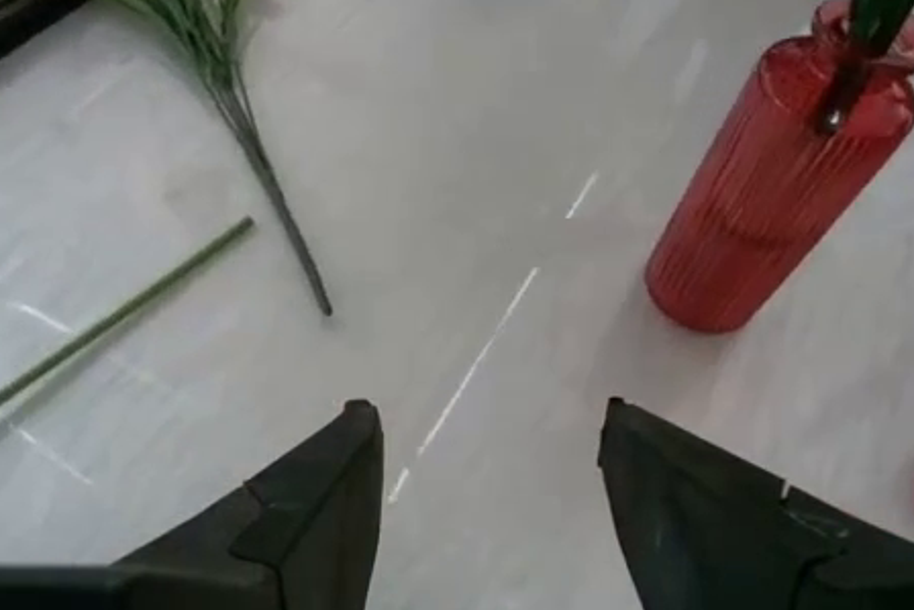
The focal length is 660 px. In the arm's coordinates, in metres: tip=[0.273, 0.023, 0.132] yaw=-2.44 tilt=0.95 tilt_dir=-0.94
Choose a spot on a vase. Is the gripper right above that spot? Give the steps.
Vase: pixel (800, 154)
Spot straight below the gripper: (430, 602)
Gap right in the picture ≈ 0.110 m
Gap up in the picture ≈ 0.114 m
Picture right, in the arm's axes = (cos(yaw), sin(yaw)) = (cos(-2.44), sin(-2.44)) = (-0.764, -0.645)
Picture up, in the arm's axes = (-sin(yaw), cos(yaw)) = (0.645, -0.764)
Move = gap right × picture right + gap up × picture up = 0.110 × (-0.764, -0.645) + 0.114 × (0.645, -0.764) = (-0.011, -0.158) m
New position = tip + move = (0.273, 0.023) + (-0.011, -0.158) = (0.262, -0.135) m
Length of the move = √((-0.011)² + (-0.158)²) = 0.158 m
Lined up (within 0.02 m)? 0.158 ≥ 0.02, so no
